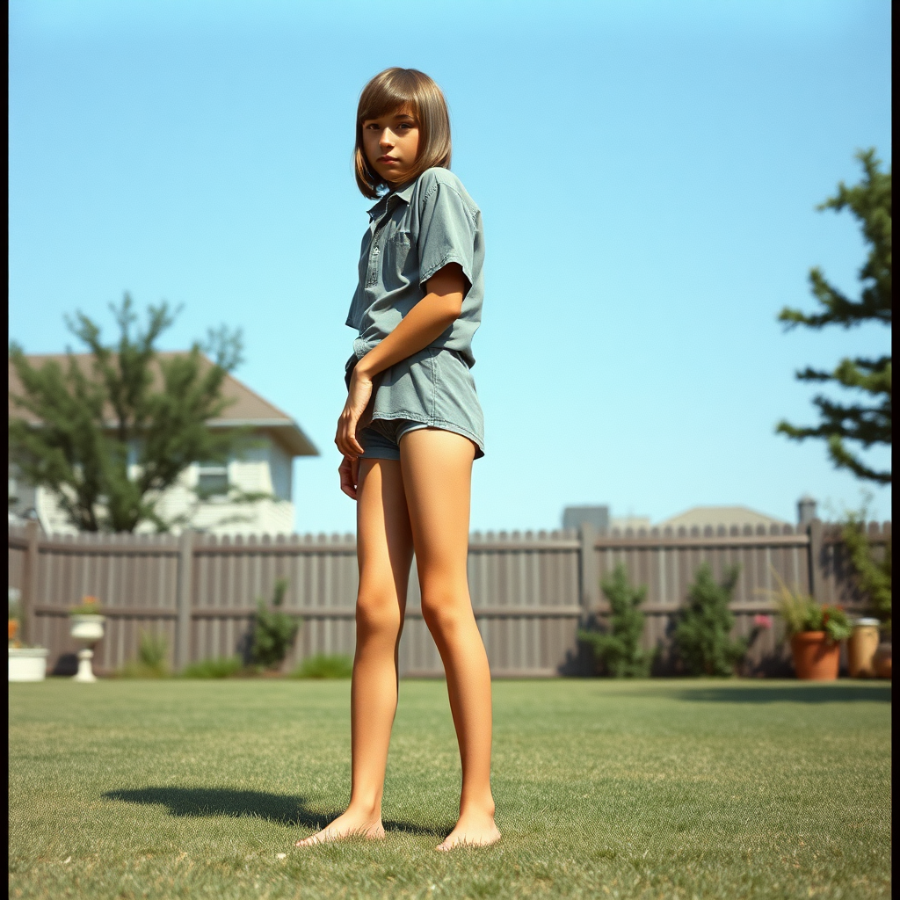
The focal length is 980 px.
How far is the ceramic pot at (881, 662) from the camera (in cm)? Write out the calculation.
Edges: (882, 642), (882, 678)
Real size ≈ 37.1 cm
Apparent size = 678 − 642 = 36 px
Depth = focal length × real size / apparent size = 980 × 37.1 / 36 = 1009.9 cm
